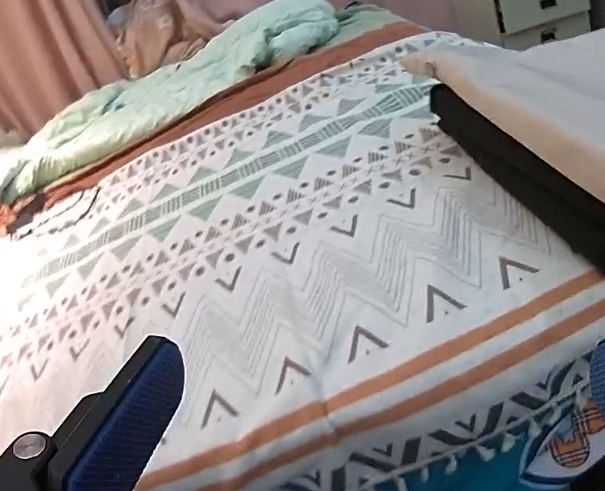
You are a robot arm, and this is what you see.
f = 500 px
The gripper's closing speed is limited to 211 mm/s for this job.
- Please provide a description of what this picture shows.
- The picture shows a bed covered with a geometric-patterned spread, with a rumpled pale green cloth towards the back, a cream and black item at the right, and blue and black gripper fingers at the lower edges.
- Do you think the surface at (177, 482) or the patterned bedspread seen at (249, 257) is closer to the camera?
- The surface at (177, 482)
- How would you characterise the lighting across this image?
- The lighting is uneven, with the left side appearing very bright and washed out.
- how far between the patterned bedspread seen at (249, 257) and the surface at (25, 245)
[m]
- 0.731m
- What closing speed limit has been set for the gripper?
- The gripper's closing speed limit is 211 mm/s.
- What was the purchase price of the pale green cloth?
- The photo cannot reveal its price.
